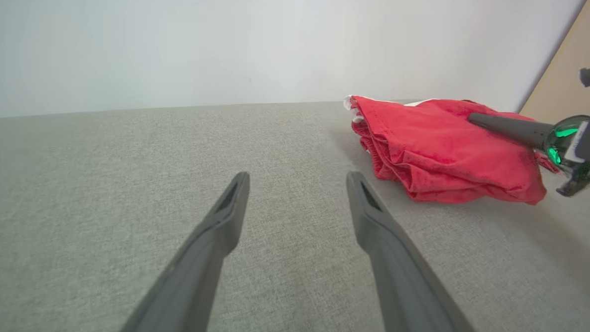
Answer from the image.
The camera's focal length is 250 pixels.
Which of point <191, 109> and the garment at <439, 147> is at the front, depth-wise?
The garment at <439, 147>
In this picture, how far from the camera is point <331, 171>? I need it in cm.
23.8 centimetres
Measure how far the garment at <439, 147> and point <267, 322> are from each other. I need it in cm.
19.1 centimetres
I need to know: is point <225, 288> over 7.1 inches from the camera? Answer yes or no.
No
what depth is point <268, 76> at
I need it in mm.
515 millimetres
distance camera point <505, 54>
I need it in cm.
77.3 centimetres
